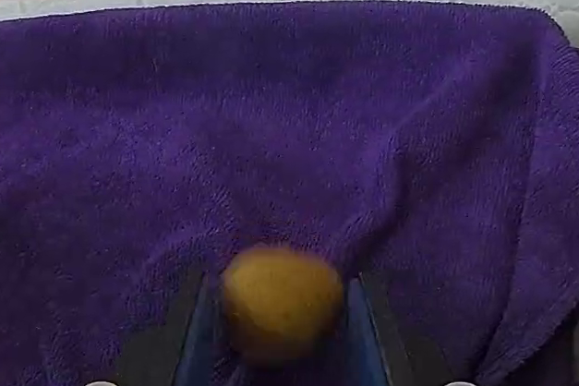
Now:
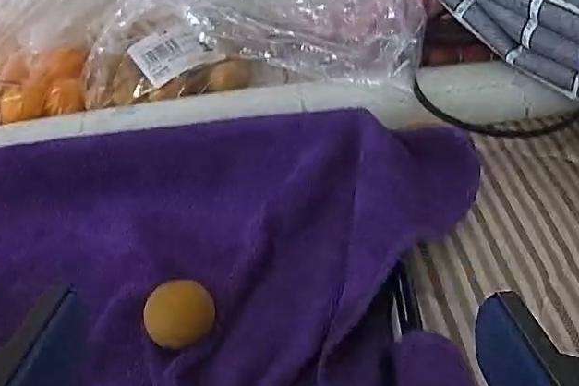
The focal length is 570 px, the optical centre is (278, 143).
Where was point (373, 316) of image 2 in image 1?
[560, 333]
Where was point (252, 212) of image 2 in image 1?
[376, 140]
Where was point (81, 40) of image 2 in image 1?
out of view
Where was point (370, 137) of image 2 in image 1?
[551, 53]
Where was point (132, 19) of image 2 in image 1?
out of view
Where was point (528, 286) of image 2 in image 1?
out of view
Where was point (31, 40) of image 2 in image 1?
out of view
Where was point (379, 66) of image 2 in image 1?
out of view
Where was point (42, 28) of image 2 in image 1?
out of view
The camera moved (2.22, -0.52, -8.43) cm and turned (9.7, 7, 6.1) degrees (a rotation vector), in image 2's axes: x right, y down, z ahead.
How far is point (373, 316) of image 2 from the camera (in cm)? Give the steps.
In image 1: (560, 333)
Lens distortion: too large to triangulate
Depth ≈ 20.1 cm
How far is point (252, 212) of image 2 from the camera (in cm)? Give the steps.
In image 1: (376, 140)
Lens distortion: small
Corrected for the turn = (376, 140) rotated by (-9.7, -7, -6.1) degrees = (310, 230)
Shift in x = 310 - 252 = 58 px
Pixels from centre = 310 - 278 = 32 px
Depth = (focal length * move right - pixels from centre * move ahead) / shift = (570 * 2.22 - 32 * (-8.43)) / 58 = (1265.4 - (-269.76)) / 58 = 1535.16 / 58 = 26.5 cm
